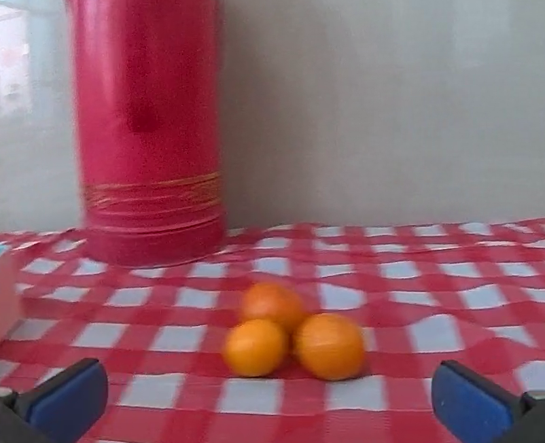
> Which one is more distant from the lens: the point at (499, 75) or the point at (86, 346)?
I think the point at (499, 75).
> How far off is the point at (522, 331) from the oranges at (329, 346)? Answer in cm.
About 14.6 cm apart.
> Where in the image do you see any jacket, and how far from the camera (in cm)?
No jacket in view, so I can't say.
